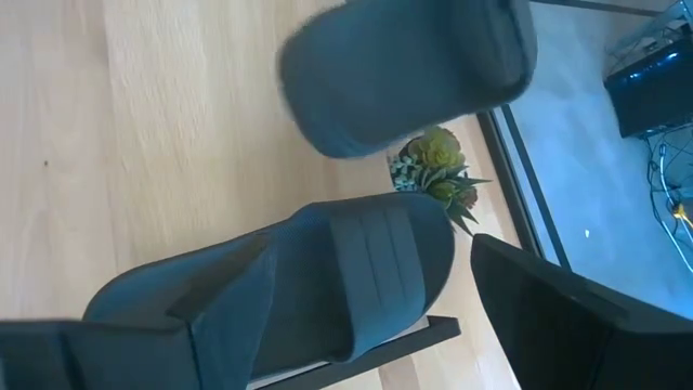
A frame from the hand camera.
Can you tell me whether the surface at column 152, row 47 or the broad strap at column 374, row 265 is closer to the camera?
the broad strap at column 374, row 265

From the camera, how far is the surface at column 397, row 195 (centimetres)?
about 25 cm

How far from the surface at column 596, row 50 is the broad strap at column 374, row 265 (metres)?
about 3.23 m

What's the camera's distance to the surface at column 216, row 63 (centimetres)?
about 27 cm

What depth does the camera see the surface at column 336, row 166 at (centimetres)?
about 29 cm

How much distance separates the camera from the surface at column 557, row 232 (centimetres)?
about 190 cm

